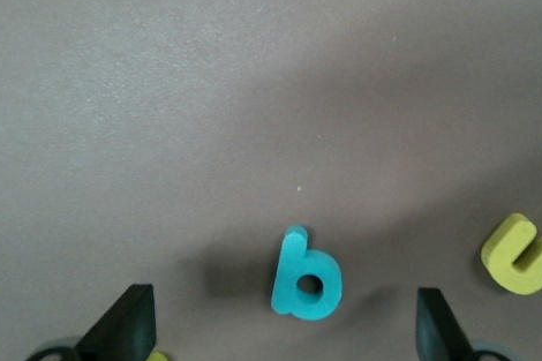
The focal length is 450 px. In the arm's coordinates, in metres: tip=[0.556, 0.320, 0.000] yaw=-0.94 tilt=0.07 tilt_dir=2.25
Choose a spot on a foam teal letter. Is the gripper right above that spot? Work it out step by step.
Foam teal letter: pixel (299, 261)
Going straight down, the gripper lands at: (289, 298)
Gap right in the picture ≈ 0.003 m
Gap up in the picture ≈ 0.015 m
Picture right, in the arm's axes = (cos(yaw), sin(yaw)) = (cos(-0.94), sin(-0.94)) = (0.590, -0.808)
Picture up, in the arm's axes = (-sin(yaw), cos(yaw)) = (0.808, 0.590)
Move = gap right * picture right + gap up * picture up = 0.003 * (0.590, -0.808) + 0.015 * (0.808, 0.590) = (0.014, 0.006) m
Target = tip + move = (0.556, 0.320) + (0.014, 0.006) = (0.570, 0.326) m
Length of the move = sqrt(0.014^2 + 0.006^2) = 0.015 m
Lined up (within 0.02 m)? 0.015 < 0.02, so yes
